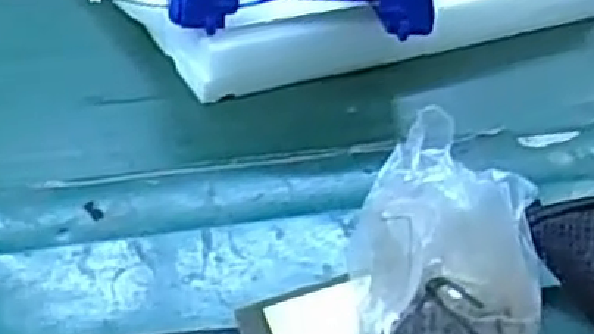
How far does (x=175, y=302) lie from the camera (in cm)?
49.6

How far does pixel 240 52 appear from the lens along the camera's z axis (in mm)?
633

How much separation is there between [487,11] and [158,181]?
10.97 inches

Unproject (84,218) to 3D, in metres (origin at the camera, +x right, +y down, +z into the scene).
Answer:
(-0.119, 0.029, 0.535)

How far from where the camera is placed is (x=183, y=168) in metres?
0.579

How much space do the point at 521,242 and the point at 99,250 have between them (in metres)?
0.220

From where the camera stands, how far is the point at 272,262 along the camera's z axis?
1.734 ft

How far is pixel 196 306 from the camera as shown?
0.495 metres

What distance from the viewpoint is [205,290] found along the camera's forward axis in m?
0.505

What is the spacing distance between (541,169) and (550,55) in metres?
0.127

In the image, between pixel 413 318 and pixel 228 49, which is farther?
pixel 228 49

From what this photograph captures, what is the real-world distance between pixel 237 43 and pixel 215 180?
105 millimetres

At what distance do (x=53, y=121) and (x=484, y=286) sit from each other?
1.023ft

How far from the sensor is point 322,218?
55.8 cm

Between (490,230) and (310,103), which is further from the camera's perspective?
(310,103)

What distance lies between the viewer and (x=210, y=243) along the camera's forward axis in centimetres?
53.4

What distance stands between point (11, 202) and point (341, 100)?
0.771 ft

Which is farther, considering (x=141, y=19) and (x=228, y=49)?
(x=141, y=19)

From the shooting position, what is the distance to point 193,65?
0.638 meters

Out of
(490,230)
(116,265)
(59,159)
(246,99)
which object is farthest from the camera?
(246,99)

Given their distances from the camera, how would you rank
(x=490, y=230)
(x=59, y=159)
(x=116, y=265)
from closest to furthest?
1. (x=490, y=230)
2. (x=116, y=265)
3. (x=59, y=159)

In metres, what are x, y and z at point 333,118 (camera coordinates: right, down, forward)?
(0.023, -0.032, 0.647)

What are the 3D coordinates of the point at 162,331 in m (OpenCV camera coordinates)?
(-0.067, 0.082, 0.481)
